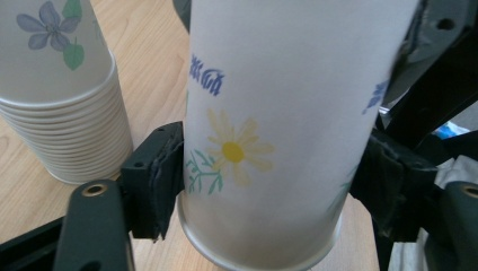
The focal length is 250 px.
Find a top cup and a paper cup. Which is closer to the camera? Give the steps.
Top cup: at (55, 63), depth: about 12.4 cm
Paper cup: at (292, 59), depth: about 5.1 cm
Compare the depths: 5.1 < 12.4
Closer to the camera: paper cup
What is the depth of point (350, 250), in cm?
21.5
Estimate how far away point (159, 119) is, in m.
0.263
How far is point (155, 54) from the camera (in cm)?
32.7
